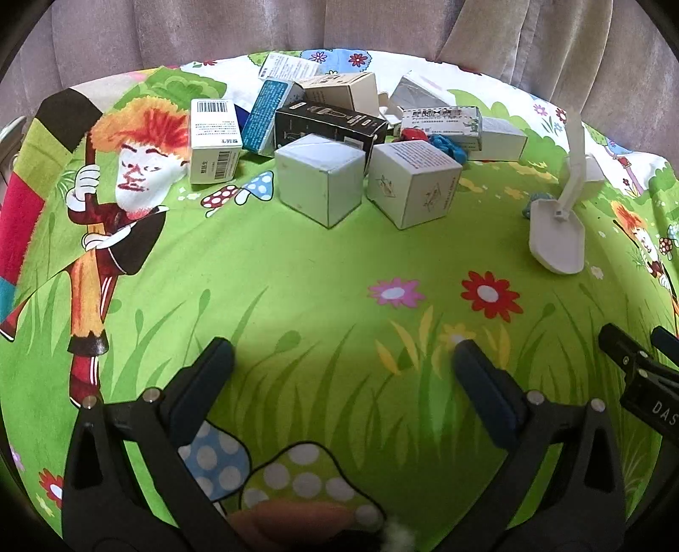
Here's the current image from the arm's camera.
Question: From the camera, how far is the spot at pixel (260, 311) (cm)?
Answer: Its depth is about 12.5 cm.

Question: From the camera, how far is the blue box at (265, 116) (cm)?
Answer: Its depth is about 18.8 cm.

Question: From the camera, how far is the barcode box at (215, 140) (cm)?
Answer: Its depth is about 15.9 cm.

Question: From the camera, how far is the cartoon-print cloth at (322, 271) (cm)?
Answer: Its depth is about 14.0 cm.

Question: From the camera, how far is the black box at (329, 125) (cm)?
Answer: Its depth is about 16.9 cm.

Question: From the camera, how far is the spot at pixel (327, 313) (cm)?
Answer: Its depth is about 12.5 cm.

